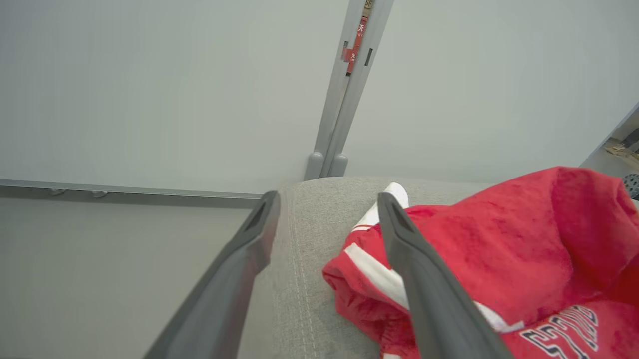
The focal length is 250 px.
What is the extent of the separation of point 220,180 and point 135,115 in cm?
23.2

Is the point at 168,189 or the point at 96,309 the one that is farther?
the point at 168,189

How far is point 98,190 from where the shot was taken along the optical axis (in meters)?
0.593

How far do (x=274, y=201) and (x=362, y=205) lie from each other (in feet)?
0.774

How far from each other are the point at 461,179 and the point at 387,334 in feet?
2.505

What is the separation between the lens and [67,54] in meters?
0.415

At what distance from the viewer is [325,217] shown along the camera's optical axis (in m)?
0.304

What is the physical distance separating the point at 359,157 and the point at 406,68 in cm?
24.6

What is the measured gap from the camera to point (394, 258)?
0.286 ft

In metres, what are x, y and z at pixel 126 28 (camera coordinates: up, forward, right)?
(0.262, 0.411, -0.337)

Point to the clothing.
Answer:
(499, 259)

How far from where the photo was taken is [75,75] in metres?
0.437

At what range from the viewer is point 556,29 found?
1.756 feet

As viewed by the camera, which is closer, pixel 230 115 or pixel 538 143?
pixel 230 115

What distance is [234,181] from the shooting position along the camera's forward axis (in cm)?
65.0

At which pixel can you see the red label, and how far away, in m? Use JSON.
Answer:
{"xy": [357, 43], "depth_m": 0.500}

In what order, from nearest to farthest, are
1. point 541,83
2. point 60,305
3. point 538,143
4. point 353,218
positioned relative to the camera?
point 353,218
point 60,305
point 541,83
point 538,143

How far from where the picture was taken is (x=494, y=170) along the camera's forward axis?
0.795 metres

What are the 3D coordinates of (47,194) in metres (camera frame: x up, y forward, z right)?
(-0.043, 0.617, -0.723)
